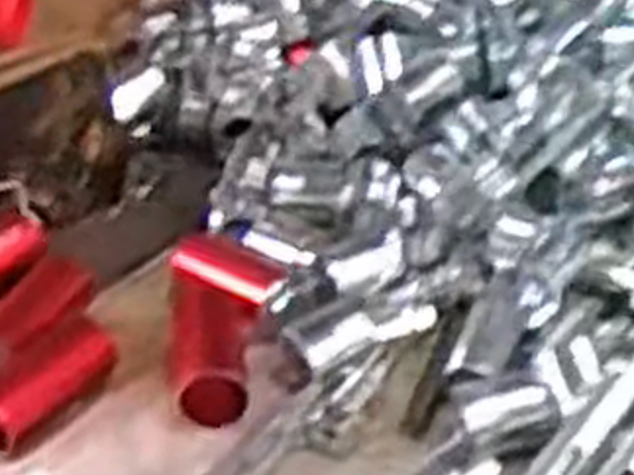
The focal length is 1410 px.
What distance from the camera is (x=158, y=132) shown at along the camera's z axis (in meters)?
0.75

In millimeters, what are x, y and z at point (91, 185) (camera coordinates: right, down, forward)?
(-113, -26, 711)

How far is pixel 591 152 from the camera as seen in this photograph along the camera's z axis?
649mm

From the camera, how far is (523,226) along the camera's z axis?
615 millimetres

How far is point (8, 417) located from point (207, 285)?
10.1 cm

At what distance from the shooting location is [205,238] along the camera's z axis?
668 millimetres

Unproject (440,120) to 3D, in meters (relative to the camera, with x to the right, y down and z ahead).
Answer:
(0.061, -0.058, 0.693)

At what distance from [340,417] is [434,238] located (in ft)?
0.37

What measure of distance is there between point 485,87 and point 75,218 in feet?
0.72

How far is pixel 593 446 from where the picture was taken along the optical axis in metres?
0.51

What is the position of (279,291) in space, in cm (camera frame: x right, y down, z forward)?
(-1.6, 2.3, 61.7)

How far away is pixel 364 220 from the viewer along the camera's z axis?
0.67 m

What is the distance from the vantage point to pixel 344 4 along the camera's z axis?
0.79 m

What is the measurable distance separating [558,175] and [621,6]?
0.361 feet

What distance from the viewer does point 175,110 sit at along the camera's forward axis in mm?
748

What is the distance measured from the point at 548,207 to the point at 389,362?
0.363 feet

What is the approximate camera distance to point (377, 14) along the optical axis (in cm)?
79.1
